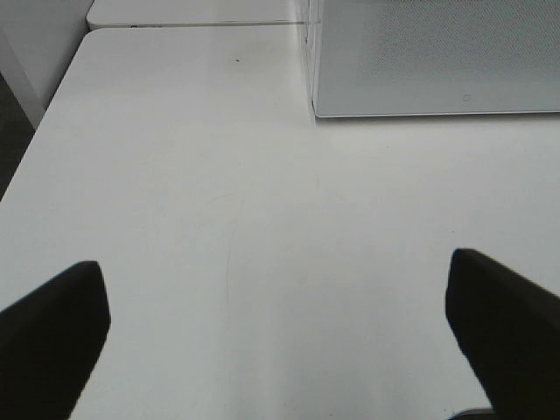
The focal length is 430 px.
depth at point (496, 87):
0.501 m
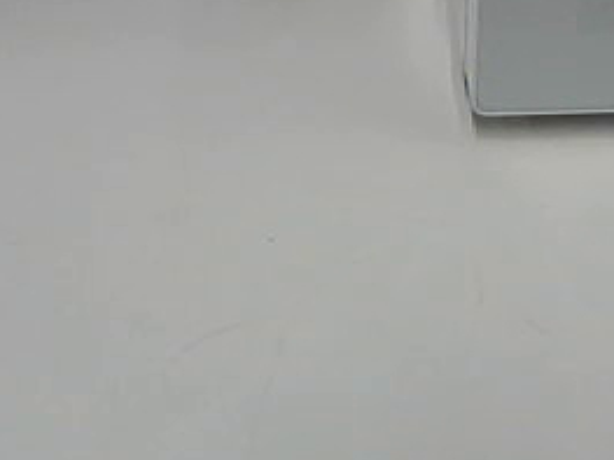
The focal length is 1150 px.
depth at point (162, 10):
0.630 m
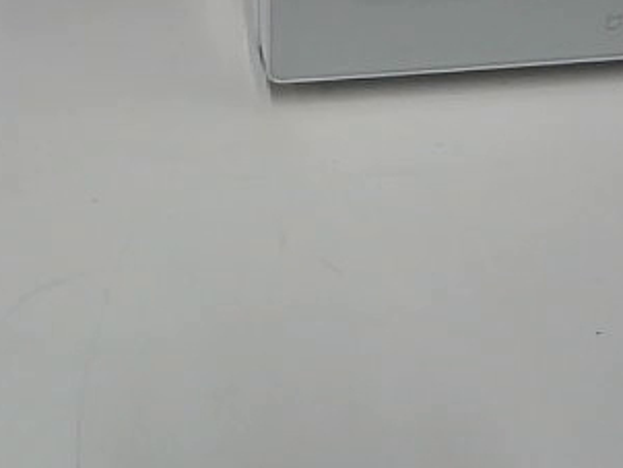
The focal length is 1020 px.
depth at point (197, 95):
0.548 m
